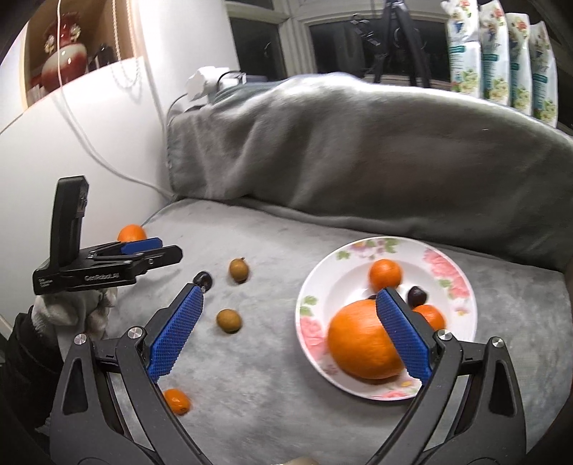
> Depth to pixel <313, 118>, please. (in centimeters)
25.3 centimeters
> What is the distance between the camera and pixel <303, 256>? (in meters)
0.286 meters
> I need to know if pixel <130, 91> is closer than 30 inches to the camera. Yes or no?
Yes
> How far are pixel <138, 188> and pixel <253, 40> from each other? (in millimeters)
777 millimeters
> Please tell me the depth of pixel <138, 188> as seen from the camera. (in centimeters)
41.9 centimeters
